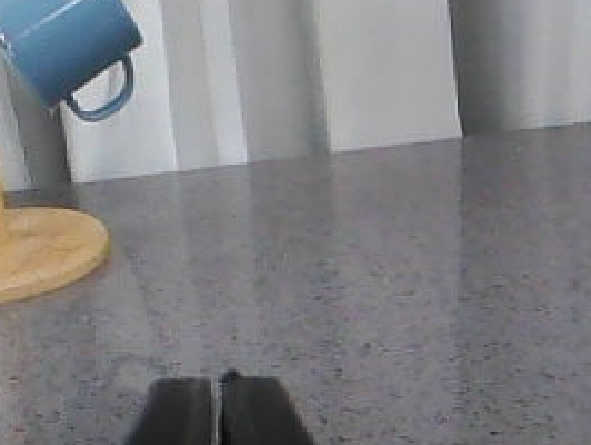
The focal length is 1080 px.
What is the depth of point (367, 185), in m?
0.685
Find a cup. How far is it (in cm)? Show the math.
Pixel: (63, 27)
Edges: (16, 75), (124, 4)
Size in pixels = sqrt((124 - 16)^2 + (75 - 4)^2) = 129 px
Real size: about 6.8 cm
Distance from the camera = focal length * real size / size in pixels = 1080 * 6.8 / 129 = 56.9 cm
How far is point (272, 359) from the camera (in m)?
0.468
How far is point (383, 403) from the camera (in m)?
0.419
